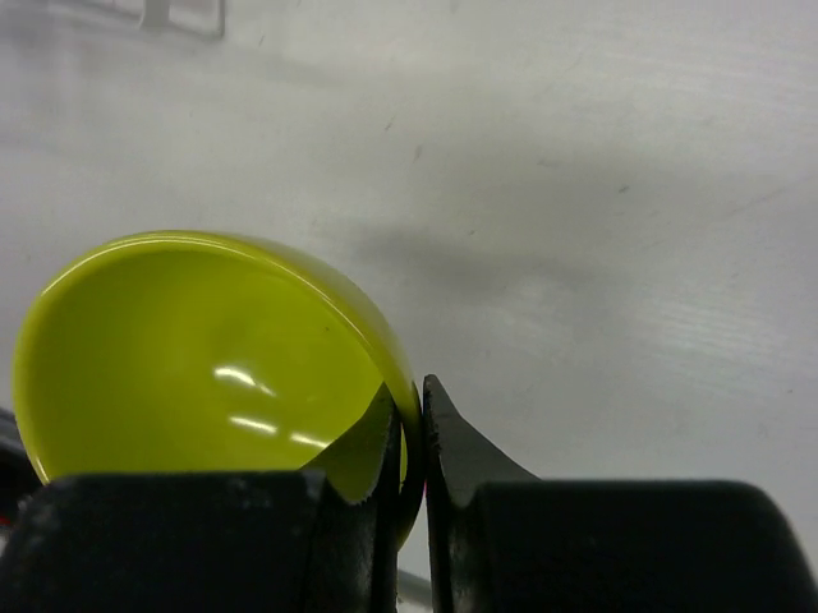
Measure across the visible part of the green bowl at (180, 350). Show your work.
Actual span: about 10.4 cm
Edge pixels: (19, 340), (418, 401)
Span in pixels = sqrt((418 - 19)^2 + (401 - 340)^2) = 404 px
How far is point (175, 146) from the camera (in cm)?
28.9
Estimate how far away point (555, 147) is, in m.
0.228
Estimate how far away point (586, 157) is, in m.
0.225
